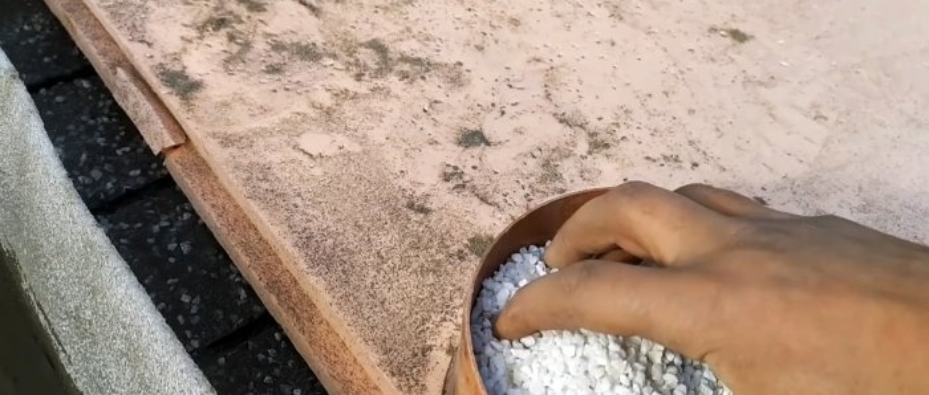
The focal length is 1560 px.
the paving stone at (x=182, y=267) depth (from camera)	0.90 metres
